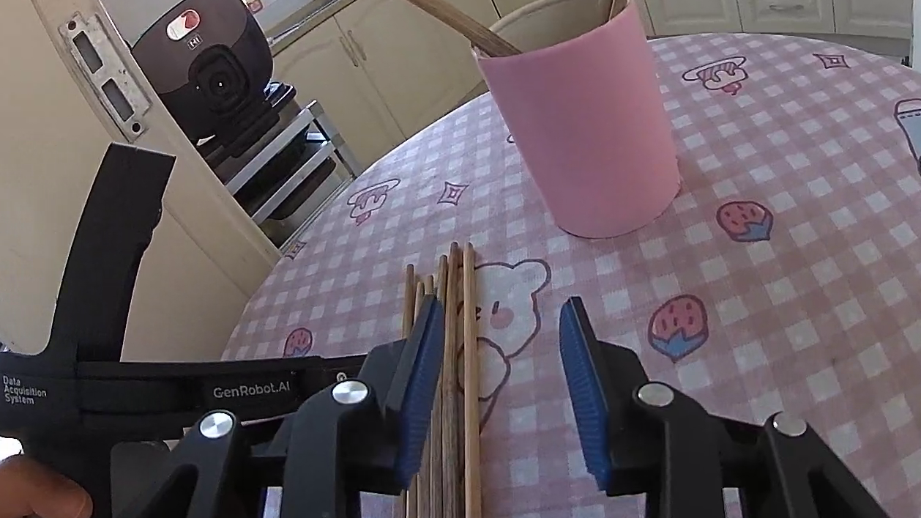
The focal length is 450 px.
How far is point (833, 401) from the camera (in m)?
0.117
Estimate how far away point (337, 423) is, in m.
0.066
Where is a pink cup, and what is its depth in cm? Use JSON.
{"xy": [580, 103], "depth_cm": 18.4}
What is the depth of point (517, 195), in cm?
29.1
